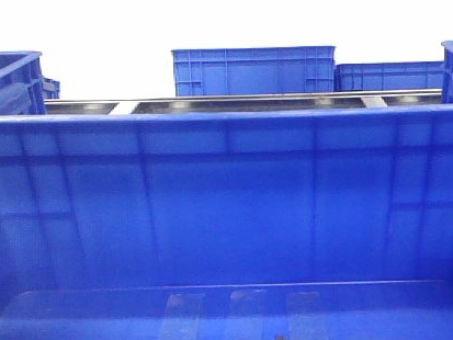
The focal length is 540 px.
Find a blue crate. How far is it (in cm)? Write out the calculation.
Position in the image: (270, 69)
Edge pixels: (175, 73), (334, 69)
Apparent span = √((334 − 175)² + (73 − 69)²) = 159 px
Real span ≈ 36.6 cm
Depth = focal length × real span ÷ apparent span = 540 × 36.6 ÷ 159 = 124.3 cm
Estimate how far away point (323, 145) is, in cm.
41.4
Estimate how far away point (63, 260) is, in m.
0.462
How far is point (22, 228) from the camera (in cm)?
44.7
